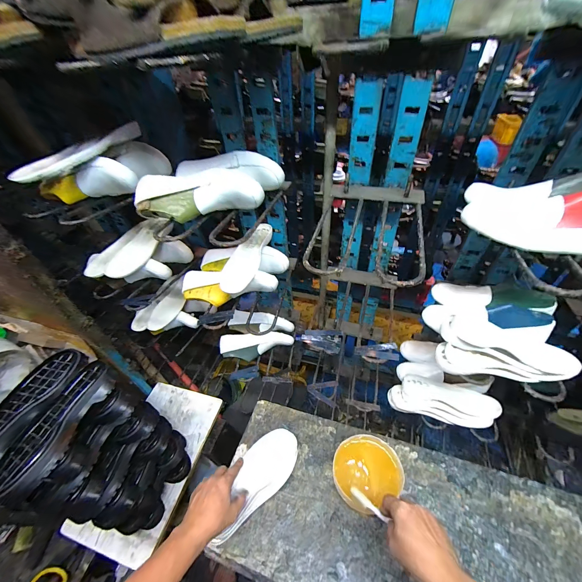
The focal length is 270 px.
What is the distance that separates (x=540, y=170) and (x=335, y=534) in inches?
34.43

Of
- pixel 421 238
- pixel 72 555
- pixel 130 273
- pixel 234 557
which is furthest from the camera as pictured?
pixel 421 238

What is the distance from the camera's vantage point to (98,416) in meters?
0.584

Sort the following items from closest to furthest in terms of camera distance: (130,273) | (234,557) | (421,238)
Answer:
(234,557) → (130,273) → (421,238)

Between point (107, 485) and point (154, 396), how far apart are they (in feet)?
1.449

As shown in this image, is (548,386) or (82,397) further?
(82,397)

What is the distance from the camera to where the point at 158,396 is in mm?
1042

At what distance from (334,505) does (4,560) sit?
1063mm

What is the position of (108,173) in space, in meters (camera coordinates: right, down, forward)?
(-0.399, -0.257, 0.581)

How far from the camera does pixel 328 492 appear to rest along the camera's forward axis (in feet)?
2.074

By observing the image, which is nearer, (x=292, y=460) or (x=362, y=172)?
(x=362, y=172)

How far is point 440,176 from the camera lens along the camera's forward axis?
1060mm

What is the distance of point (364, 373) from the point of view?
111.4 centimetres

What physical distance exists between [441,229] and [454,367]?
86.7cm

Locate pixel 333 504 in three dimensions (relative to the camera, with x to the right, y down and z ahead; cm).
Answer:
(9.9, 49.6, 61.7)

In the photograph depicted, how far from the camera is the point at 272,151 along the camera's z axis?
630mm

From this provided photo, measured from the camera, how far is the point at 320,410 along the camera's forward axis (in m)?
1.045

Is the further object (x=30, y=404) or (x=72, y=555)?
(x=72, y=555)

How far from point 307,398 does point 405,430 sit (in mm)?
550

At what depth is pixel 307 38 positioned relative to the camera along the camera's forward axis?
499 mm

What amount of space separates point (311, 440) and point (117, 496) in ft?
1.572

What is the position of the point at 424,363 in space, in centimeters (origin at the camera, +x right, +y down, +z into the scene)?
(39.6, 21.4, 78.5)

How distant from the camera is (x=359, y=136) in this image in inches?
21.89
